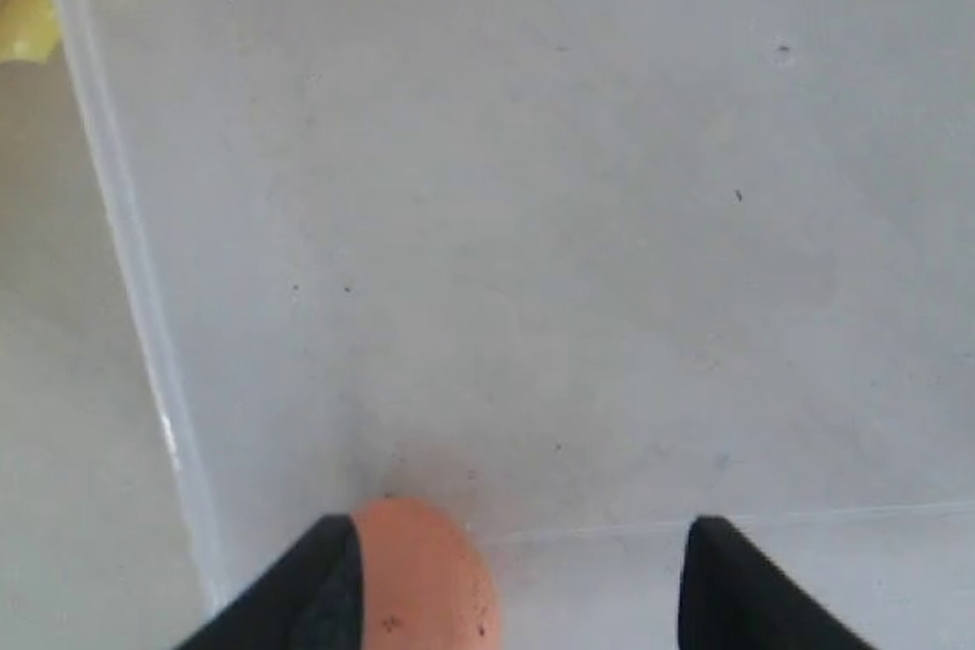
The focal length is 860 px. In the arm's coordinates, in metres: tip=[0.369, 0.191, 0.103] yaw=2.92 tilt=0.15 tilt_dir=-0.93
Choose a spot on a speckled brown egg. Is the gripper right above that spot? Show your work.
Speckled brown egg: pixel (431, 615)
Where the gripper would land: (566, 370)
Offset right in the picture ≈ -0.026 m
Offset up in the picture ≈ -0.047 m
Picture right, in the arm's axes = (cos(yaw), sin(yaw)) = (cos(2.92), sin(2.92)) = (-0.976, 0.220)
Picture up, in the arm's axes = (-sin(yaw), cos(yaw)) = (-0.220, -0.976)
Move = offset right × picture right + offset up × picture up = -0.026 × (-0.976, 0.220) + (-0.047) × (-0.220, -0.976) = (0.036, 0.040) m
New position = tip + move = (0.369, 0.191) + (0.036, 0.040) = (0.405, 0.231) m
Length of the move = √(0.036² + 0.040²) = 0.054 m
Lined up (within 0.02 m)? 0.054 ≥ 0.02, so no
